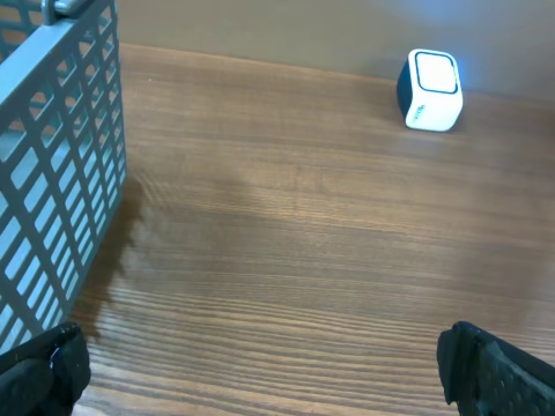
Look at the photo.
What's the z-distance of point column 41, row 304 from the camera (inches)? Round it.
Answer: Roughly 11 in
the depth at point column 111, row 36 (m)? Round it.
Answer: Roughly 0.32 m
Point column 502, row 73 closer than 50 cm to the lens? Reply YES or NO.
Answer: NO
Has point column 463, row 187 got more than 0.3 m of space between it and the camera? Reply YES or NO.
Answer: YES
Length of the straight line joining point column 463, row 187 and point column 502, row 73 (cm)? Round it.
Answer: Roughly 32 cm
